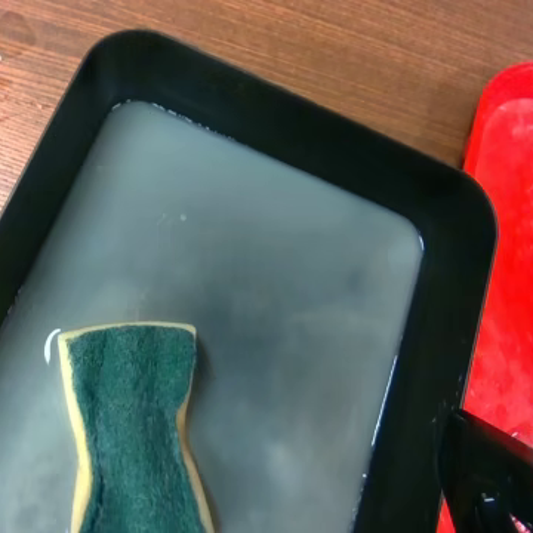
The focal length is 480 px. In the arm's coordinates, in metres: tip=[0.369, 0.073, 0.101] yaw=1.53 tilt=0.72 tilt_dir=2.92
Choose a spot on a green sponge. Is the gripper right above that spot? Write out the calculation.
Green sponge: at (132, 430)
Going straight down, the gripper lands at: (160, 415)
Error right in the picture ≈ -0.010 m
Error up in the picture ≈ -0.004 m
Picture right, in the arm's axes = (cos(yaw), sin(yaw)) = (cos(1.53), sin(1.53)) = (0.041, 0.999)
Picture up, in the arm's axes = (-sin(yaw), cos(yaw)) = (-0.999, 0.041)
Move = error right × picture right + error up × picture up = -0.010 × (0.041, 0.999) + (-0.004) × (-0.999, 0.041) = (0.004, -0.010) m
New position = tip + move = (0.369, 0.073) + (0.004, -0.010) = (0.373, 0.063) m
Length of the move = √(0.004² + (-0.010)²) = 0.011 m
Lined up (within 0.02 m)? 0.011 < 0.02, so yes
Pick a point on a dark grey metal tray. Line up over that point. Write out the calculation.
Dark grey metal tray: at (287, 133)
Going straight down, the gripper lands at: (160, 415)
Error right in the picture ≈ 0.056 m
Error up in the picture ≈ 0.123 m
Picture right, in the arm's axes = (cos(yaw), sin(yaw)) = (cos(1.53), sin(1.53)) = (0.041, 0.999)
Picture up, in the arm's axes = (-sin(yaw), cos(yaw)) = (-0.999, 0.041)
Move = error right × picture right + error up × picture up = 0.056 × (0.041, 0.999) + 0.123 × (-0.999, 0.041) = (-0.121, 0.061) m
New position = tip + move = (0.369, 0.073) + (-0.121, 0.061) = (0.248, 0.134) m
Length of the move = √((-0.121)² + 0.061²) = 0.136 m
Lined up before moving (within 0.02 m)? 0.136 ≥ 0.02, so no
